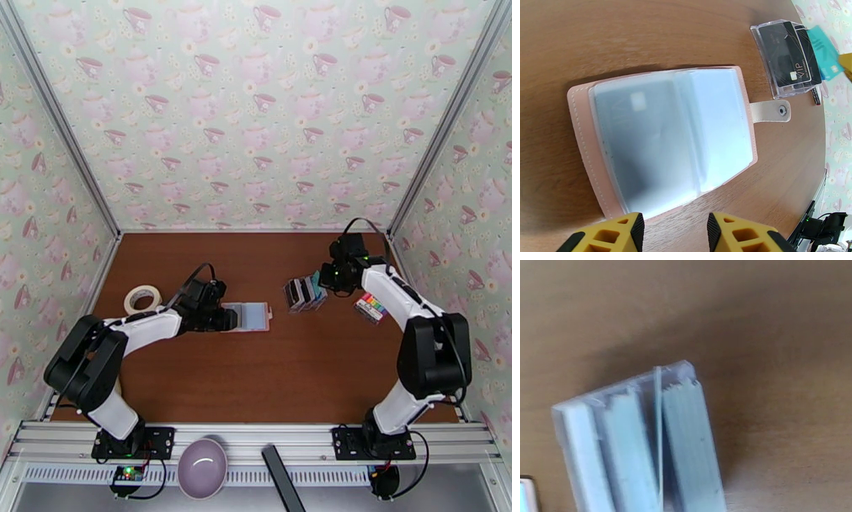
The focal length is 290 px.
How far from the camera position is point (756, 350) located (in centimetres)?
19.6

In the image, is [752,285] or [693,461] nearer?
[693,461]

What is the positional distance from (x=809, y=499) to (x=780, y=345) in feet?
0.359

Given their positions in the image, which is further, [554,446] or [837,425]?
[554,446]

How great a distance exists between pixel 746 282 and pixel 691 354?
0.066 m

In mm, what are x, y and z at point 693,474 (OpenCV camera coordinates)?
(3, 39, 128)

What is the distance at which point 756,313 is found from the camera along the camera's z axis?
0.197 meters

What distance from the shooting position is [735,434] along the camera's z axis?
0.647 feet

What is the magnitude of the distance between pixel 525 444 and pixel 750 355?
21.3 centimetres

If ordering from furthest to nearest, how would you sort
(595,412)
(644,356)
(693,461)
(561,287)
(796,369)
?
(561,287) > (644,356) > (796,369) > (595,412) > (693,461)

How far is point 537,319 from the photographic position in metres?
0.244

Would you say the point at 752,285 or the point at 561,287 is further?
the point at 561,287

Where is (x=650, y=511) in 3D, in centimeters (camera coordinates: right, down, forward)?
(-1.8, 6.5, 14.2)

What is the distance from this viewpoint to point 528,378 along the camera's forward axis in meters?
0.243

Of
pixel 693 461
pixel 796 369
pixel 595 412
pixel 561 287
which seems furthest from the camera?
pixel 561 287

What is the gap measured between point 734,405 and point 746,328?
5.3cm

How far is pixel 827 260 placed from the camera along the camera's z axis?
0.185 meters

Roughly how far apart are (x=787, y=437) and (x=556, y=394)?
0.615 feet

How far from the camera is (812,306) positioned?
18.7 cm

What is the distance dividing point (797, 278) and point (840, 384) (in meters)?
0.081

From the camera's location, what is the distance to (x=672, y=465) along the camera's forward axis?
0.129 meters

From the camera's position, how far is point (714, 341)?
0.669 ft

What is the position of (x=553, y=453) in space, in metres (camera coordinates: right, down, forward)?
(-0.116, 0.058, 0.233)
